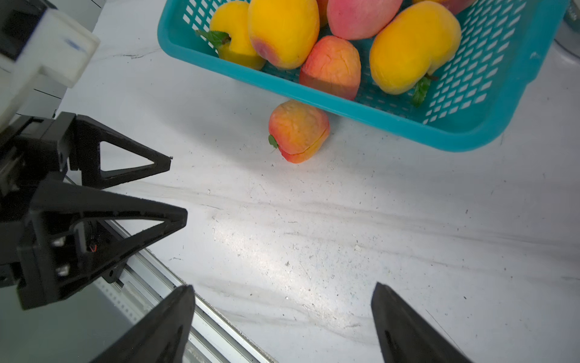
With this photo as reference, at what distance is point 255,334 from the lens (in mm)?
282

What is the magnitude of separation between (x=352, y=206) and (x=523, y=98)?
0.223 m

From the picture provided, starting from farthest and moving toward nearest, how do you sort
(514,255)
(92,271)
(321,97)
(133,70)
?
(133,70) → (514,255) → (321,97) → (92,271)

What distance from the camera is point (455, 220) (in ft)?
0.781

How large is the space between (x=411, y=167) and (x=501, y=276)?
141 mm

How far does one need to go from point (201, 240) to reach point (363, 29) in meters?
0.332

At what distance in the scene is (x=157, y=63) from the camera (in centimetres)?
37.7

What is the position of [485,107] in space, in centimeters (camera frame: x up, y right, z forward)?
(5.4, 15.9, 15.9)

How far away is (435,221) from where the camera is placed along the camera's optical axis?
24.3 centimetres

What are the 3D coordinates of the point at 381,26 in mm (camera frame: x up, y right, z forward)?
(149, 102, 209)

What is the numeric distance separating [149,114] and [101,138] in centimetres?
20.9

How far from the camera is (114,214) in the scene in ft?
0.408

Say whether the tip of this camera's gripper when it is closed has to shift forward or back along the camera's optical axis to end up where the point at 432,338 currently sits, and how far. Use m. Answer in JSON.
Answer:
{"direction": "back", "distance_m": 0.034}

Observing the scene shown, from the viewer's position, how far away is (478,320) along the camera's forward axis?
223 mm

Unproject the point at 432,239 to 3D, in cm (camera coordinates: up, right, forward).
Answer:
(-6.4, 17.8, 24.2)

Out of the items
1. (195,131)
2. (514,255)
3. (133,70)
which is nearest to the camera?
(514,255)

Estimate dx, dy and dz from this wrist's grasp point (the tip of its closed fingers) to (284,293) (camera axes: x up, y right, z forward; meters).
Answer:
(-0.092, 0.002, 0.183)

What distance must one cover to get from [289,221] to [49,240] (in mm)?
225

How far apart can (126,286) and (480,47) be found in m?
0.555

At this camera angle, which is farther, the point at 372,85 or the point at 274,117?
the point at 372,85

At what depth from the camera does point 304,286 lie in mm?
273

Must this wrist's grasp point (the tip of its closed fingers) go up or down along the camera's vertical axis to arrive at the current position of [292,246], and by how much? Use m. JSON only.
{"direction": "down", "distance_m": 0.033}

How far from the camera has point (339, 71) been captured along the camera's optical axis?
0.222 metres

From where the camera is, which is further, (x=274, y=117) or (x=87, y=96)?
(x=87, y=96)

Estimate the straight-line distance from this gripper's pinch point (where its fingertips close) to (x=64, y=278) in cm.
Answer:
12.9

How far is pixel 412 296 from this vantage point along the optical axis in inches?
9.48

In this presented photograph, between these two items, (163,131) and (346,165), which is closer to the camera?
(346,165)
